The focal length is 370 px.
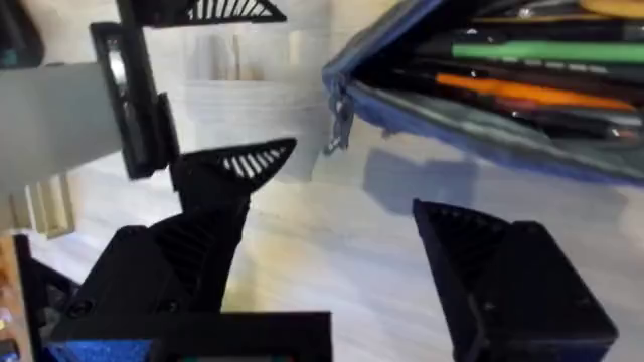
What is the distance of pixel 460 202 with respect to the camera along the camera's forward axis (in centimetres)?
29.0

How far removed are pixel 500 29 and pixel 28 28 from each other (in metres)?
0.69

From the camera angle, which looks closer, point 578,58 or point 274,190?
point 578,58

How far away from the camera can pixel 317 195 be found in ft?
1.18

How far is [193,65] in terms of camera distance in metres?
0.42

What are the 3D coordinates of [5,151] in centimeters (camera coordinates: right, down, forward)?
(-15.6, -1.2, 17.8)

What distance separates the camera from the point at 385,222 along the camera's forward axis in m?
0.33

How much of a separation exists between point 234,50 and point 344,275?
0.25m

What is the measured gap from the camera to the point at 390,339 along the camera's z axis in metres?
0.35

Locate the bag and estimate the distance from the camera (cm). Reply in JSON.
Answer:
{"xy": [483, 91], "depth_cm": 24.0}

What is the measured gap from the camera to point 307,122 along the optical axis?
35.1cm

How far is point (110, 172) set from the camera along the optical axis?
54.6cm

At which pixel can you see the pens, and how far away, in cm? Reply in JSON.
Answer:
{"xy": [544, 51], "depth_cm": 21.8}

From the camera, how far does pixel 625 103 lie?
0.685ft

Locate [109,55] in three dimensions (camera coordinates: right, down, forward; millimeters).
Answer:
(-135, -75, 228)

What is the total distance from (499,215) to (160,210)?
16.52 inches

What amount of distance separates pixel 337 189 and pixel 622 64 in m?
0.22

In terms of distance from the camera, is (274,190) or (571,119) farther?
(274,190)

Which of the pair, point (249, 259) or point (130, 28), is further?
point (249, 259)
